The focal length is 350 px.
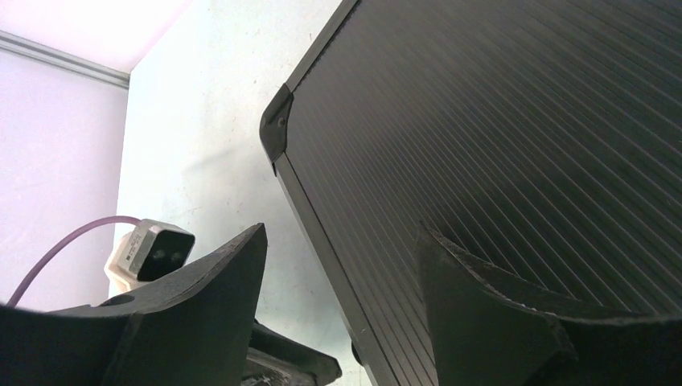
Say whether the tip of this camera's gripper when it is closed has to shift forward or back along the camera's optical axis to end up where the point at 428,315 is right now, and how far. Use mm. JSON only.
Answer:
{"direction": "back", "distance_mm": 22}

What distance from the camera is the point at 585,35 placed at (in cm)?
12.6

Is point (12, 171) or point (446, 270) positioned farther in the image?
point (12, 171)

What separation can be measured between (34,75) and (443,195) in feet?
3.192

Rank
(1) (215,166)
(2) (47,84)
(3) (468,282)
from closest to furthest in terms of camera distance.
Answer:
(3) (468,282), (1) (215,166), (2) (47,84)

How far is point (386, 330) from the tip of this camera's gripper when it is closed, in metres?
0.050

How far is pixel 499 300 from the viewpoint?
73 millimetres

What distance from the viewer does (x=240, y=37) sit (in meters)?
0.462

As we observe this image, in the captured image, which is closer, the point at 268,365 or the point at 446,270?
the point at 446,270

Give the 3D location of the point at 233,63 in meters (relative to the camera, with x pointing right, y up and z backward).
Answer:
(-0.149, 0.176, -0.467)

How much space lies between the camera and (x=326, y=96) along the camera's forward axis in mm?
211

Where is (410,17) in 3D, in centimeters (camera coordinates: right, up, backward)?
(3.5, 9.2, -18.0)

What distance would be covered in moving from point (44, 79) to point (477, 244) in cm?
99.1

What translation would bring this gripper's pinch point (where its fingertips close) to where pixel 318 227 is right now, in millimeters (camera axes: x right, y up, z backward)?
(-13, -3, -46)

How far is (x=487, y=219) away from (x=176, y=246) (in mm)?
235

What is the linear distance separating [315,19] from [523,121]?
0.958 feet

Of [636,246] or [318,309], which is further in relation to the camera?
[318,309]

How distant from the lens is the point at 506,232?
0.129 meters

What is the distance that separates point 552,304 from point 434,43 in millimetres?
136

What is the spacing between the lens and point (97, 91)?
83.8 centimetres

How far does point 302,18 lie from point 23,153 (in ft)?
2.366

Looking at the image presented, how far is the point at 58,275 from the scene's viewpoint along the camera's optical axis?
0.730m

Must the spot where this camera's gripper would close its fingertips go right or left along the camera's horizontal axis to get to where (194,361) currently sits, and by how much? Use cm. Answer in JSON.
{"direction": "left", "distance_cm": 3.2}

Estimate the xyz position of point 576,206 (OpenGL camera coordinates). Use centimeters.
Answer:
(7.9, -0.4, -11.7)

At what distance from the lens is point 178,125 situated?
56.3 cm

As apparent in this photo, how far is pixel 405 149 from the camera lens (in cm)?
16.5

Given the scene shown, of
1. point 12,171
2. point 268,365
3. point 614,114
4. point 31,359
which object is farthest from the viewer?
point 12,171
